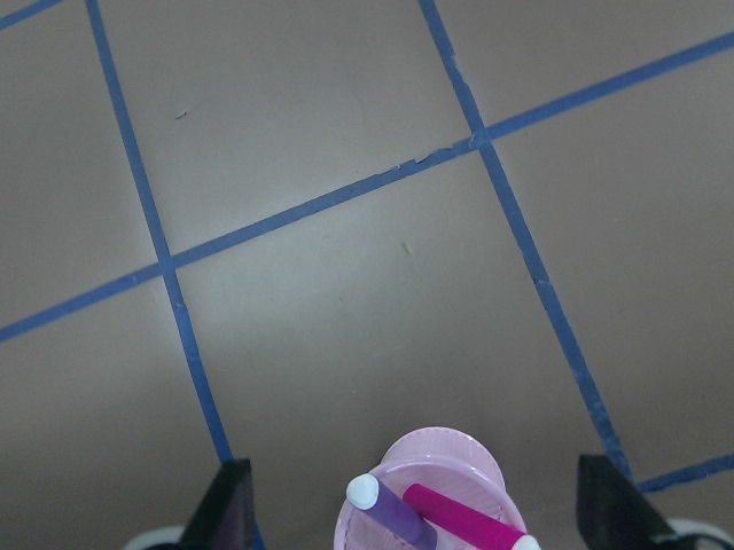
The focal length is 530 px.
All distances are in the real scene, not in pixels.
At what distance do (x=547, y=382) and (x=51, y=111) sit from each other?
41.7cm

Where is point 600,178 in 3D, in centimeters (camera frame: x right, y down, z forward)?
(14.8, -6.4, 34.2)

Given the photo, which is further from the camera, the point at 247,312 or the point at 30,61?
the point at 30,61

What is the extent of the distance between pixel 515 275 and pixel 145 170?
27.7cm

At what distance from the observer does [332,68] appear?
38.0cm

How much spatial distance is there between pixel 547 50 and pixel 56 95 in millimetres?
368

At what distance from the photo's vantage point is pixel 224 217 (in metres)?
0.381

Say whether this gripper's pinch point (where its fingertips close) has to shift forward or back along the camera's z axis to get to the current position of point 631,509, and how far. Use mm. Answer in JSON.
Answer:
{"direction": "back", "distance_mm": 45}

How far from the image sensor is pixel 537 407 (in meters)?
0.333

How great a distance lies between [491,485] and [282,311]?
0.599 feet

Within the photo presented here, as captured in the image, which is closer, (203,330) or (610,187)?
(610,187)

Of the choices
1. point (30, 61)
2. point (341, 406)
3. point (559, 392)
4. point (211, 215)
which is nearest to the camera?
point (559, 392)

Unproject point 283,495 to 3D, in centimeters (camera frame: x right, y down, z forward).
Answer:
(-5.7, 14.5, 35.3)

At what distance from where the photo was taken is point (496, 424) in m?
0.336

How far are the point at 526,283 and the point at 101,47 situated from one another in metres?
0.367

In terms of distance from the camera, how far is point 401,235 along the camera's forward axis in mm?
358

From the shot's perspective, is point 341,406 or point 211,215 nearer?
point 341,406

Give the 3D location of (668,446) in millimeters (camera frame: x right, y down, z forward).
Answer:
(179, 102, 319)

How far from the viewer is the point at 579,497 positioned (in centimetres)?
14.4

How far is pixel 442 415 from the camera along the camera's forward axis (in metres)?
0.341

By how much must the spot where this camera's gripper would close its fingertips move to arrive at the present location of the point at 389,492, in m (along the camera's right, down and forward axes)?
(-0.003, 0.043, 0.088)

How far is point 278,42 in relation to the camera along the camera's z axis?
389 mm

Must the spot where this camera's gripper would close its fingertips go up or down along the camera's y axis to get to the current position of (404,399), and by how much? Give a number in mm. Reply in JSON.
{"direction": "down", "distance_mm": 22}

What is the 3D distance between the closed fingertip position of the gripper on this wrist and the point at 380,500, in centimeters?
8.7

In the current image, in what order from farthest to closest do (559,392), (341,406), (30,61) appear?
(30,61), (341,406), (559,392)

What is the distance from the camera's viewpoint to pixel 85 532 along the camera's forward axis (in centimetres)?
37.2

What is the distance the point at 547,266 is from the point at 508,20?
0.563ft
